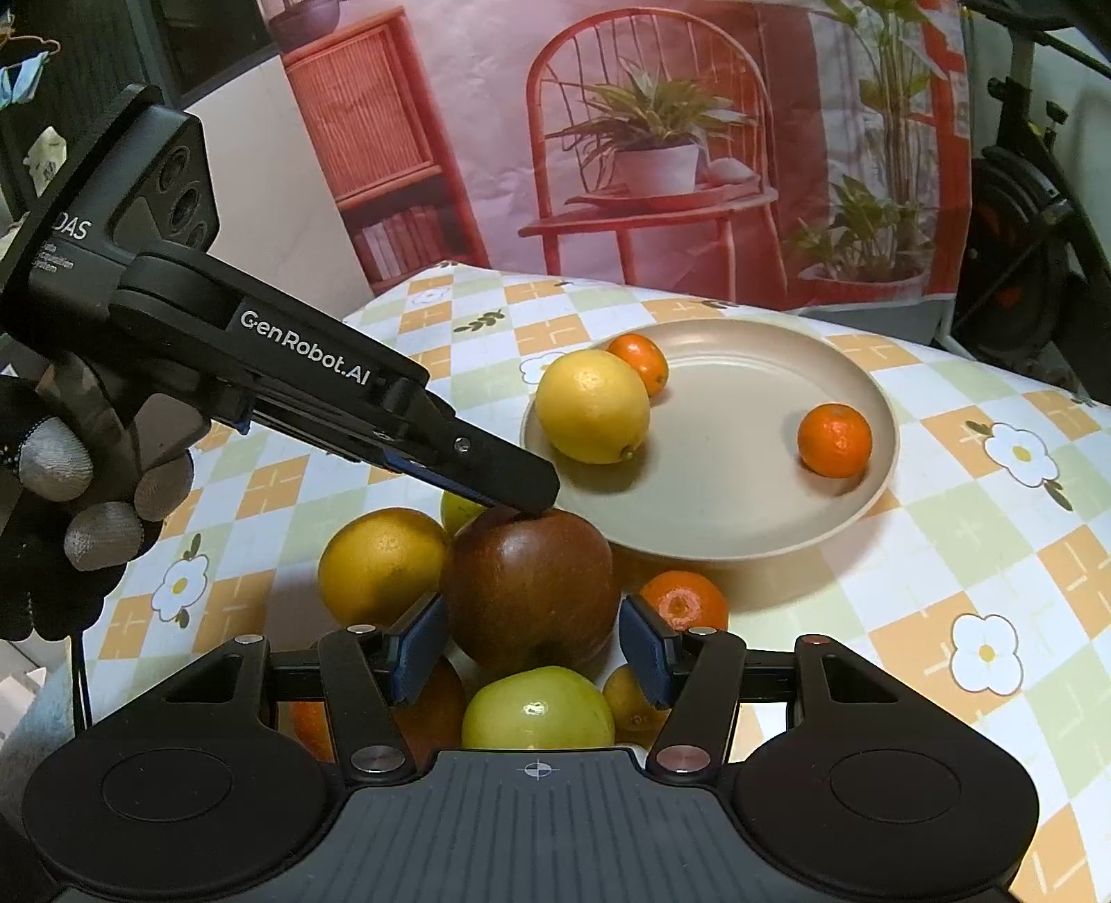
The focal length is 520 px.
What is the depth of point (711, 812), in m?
0.047
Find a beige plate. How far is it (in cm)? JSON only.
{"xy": [715, 484], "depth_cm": 24.1}
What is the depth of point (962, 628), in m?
0.150
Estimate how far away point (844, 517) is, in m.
0.190
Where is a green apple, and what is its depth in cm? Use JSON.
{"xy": [549, 706], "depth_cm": 13.9}
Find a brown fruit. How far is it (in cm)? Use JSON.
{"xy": [530, 590], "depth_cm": 13.8}
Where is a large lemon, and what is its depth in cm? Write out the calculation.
Position in the image: (591, 399)
Opposite edges: (535, 407), (649, 407)
Size in the image = 649 − 535 = 114 px
Physical size ≈ 5.6 cm
Depth = focal length × physical size ÷ size in the image = 520 × 5.6 ÷ 114 = 25.5 cm
